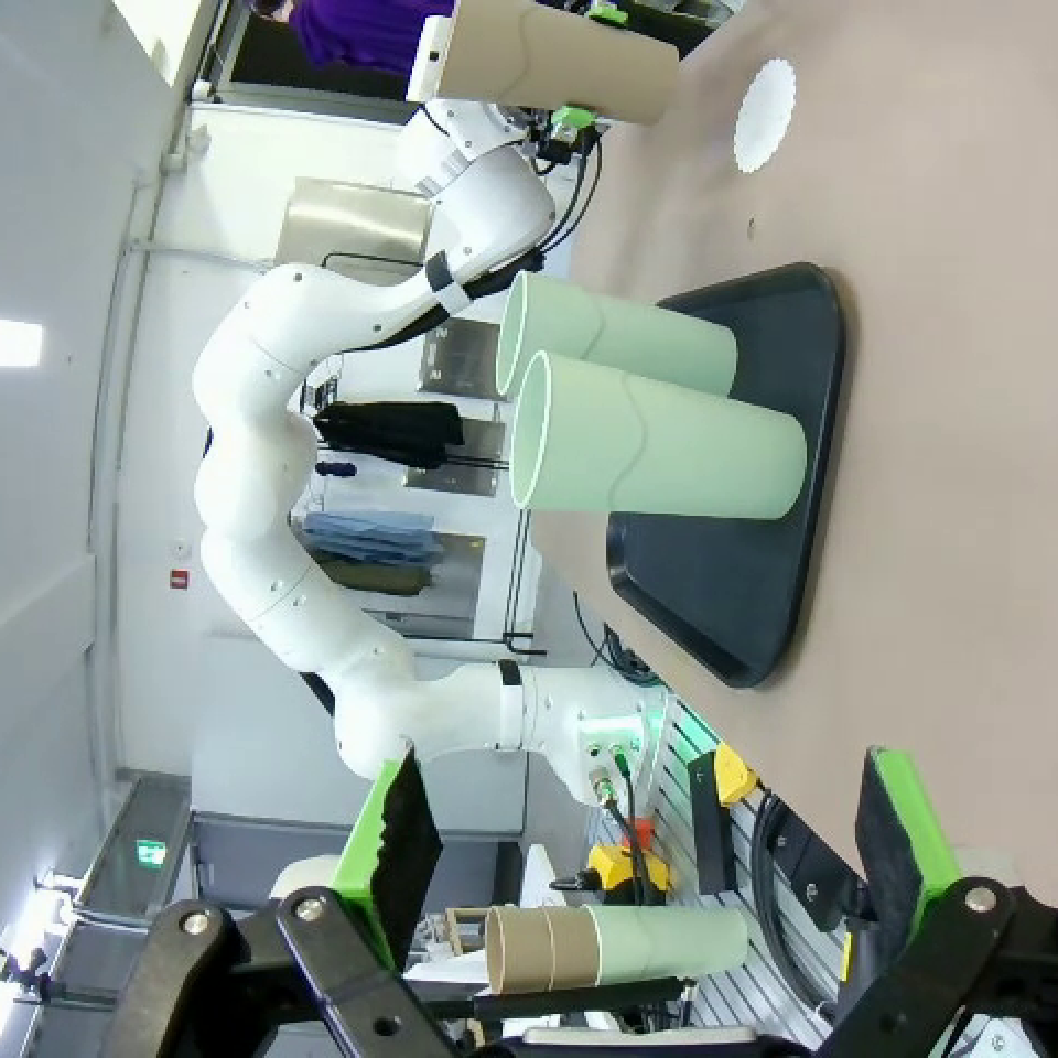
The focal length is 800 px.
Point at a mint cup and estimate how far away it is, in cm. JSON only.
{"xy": [558, 318], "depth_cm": 48.9}
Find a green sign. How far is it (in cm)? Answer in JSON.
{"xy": [150, 849], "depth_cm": 373.4}
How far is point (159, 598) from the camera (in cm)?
397.2
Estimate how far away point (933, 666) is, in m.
0.34
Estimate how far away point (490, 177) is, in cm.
66.7
